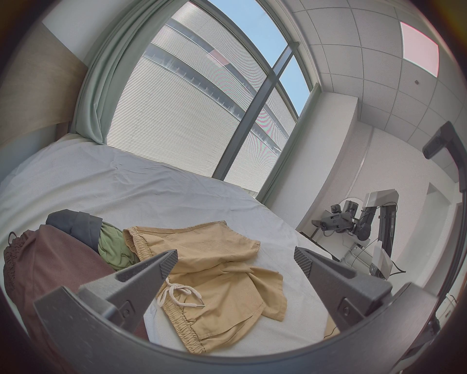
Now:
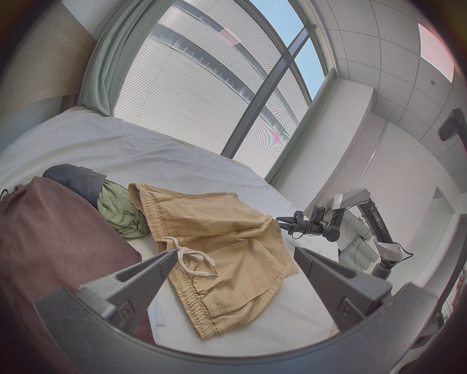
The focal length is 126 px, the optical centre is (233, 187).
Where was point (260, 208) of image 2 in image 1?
[249, 233]
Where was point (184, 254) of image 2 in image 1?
[175, 289]
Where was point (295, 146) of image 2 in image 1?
[285, 162]
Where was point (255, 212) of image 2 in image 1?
[243, 240]
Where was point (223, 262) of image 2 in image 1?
[210, 293]
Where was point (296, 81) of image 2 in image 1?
[282, 99]
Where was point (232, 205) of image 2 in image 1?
[220, 235]
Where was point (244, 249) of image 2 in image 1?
[231, 280]
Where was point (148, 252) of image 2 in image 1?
hidden
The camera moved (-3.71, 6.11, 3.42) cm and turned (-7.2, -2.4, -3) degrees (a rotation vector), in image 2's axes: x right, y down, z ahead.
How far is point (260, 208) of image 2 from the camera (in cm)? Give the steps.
Same point in image 1: (249, 233)
Lens distortion: small
Corrected for the turn = (249, 233) rotated by (7.2, 2.4, 3) degrees = (252, 217)
Shift in y = 217 - 208 = 9 px, too small to triangulate
Depth ≈ 65.6 cm
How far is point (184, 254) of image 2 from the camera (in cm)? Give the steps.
Same point in image 1: (175, 289)
Lens distortion: too large to triangulate
Depth ≈ 20.2 cm
